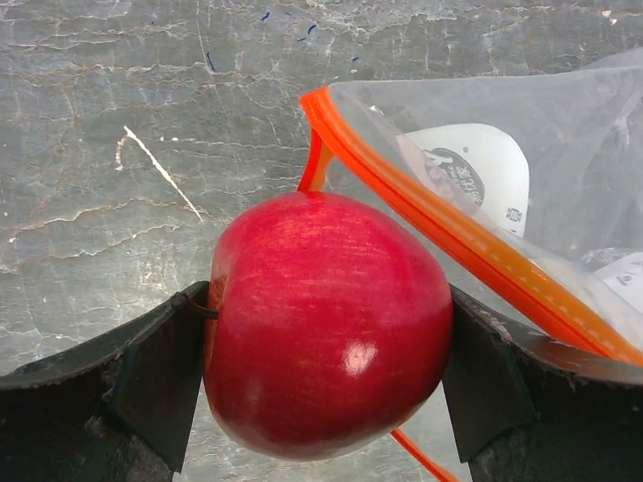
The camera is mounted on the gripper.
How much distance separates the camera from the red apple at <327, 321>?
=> approx. 3.7in
